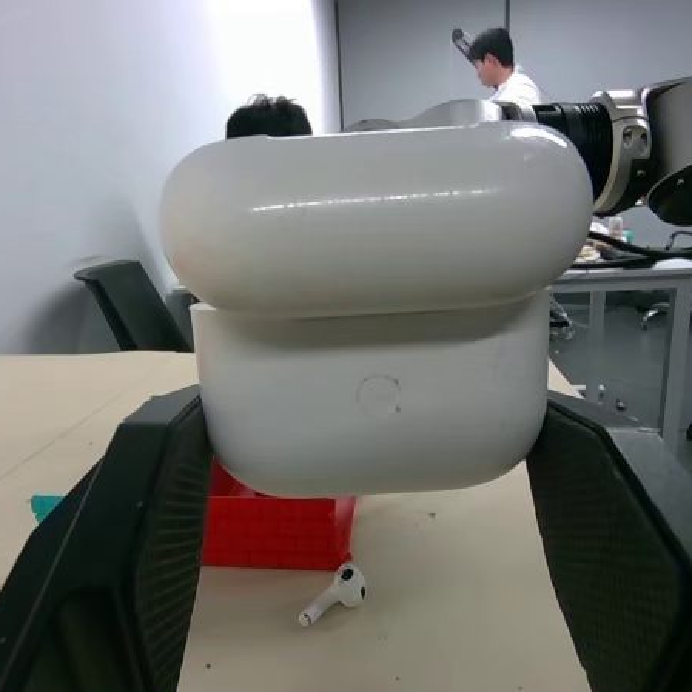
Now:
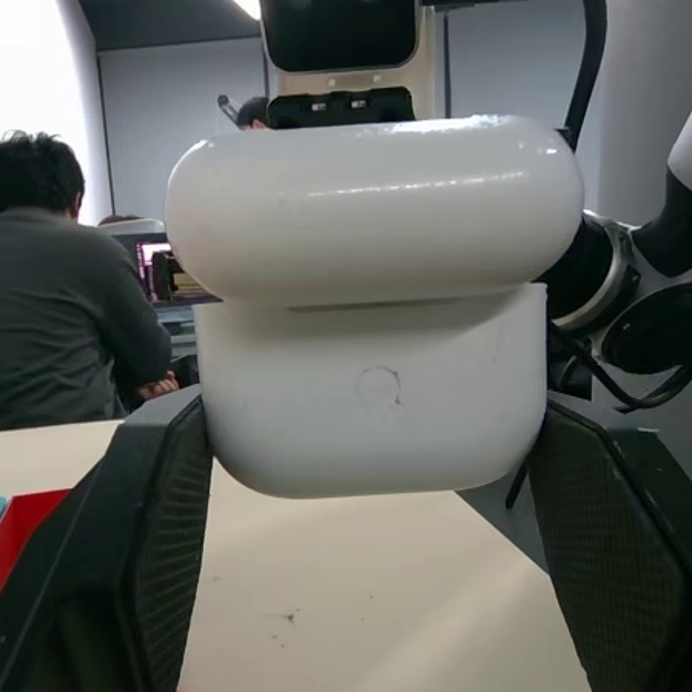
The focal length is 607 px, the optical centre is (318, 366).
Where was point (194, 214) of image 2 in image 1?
moved
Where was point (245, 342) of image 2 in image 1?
moved
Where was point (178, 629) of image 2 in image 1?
on the gripper
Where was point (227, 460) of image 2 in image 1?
on the gripper
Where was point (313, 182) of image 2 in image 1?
moved
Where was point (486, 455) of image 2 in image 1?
moved
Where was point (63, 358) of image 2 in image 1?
hidden
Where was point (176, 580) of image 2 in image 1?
on the gripper
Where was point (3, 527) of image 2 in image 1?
hidden
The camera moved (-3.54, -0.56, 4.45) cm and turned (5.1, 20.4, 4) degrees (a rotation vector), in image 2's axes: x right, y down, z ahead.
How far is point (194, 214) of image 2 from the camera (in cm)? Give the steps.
Match in image 1: it moved, so can't triangulate
Depth by eye ~ 7.4 cm
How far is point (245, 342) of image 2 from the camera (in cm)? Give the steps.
Match in image 1: it moved, so can't triangulate
Depth by eye ~ 8.5 cm
